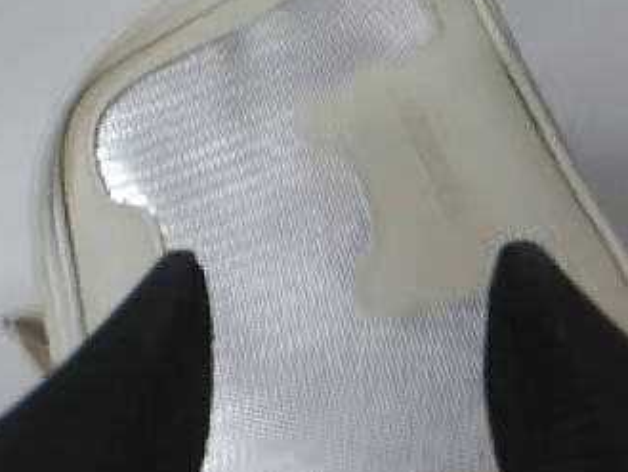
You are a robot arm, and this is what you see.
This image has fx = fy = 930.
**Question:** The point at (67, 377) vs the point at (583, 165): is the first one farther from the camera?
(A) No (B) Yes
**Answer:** (A)

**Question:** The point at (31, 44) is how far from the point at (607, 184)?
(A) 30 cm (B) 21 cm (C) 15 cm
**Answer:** (A)

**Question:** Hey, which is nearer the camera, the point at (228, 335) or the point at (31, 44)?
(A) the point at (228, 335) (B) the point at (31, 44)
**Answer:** (A)

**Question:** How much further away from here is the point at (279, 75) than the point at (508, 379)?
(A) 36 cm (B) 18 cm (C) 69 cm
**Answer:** (B)

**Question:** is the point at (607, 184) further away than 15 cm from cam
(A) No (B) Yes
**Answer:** (B)

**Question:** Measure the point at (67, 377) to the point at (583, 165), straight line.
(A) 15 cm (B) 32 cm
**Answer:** (B)

